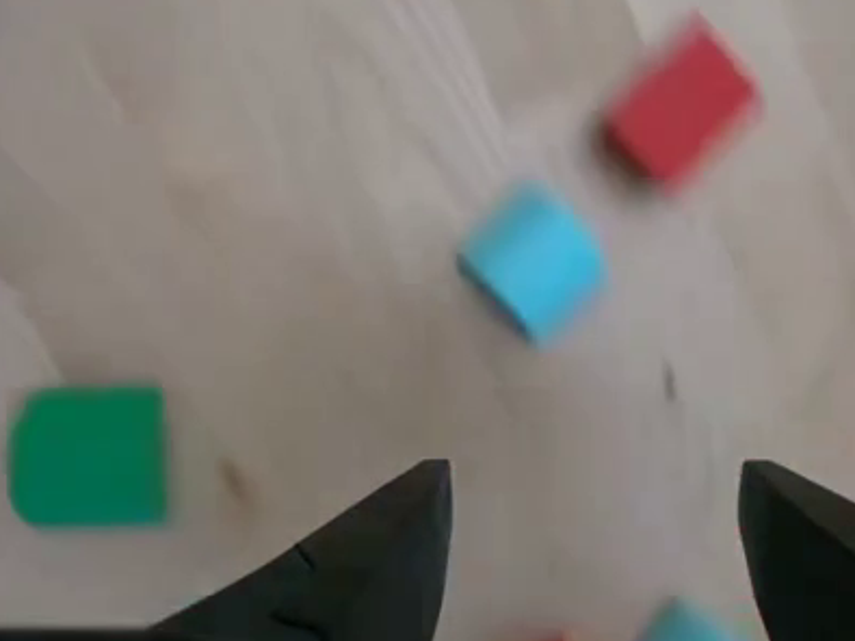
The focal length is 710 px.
Which way should the wrist shift in the image, left or right, to go from hovering above the red block at (682,105) to hovering above the blue block at (529,254)? Format: JSON Answer: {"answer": "left"}
Suppose the gripper picks items starting from the bottom of the frame and working up. Which of the blue block at (529,254) or the red block at (682,105) does it pick second? Format: JSON Answer: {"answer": "the red block"}
If the blue block at (529,254) tows the red block at (682,105) behind it, which way is the pair heading in the image, left or right? Format: JSON Answer: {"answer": "left"}
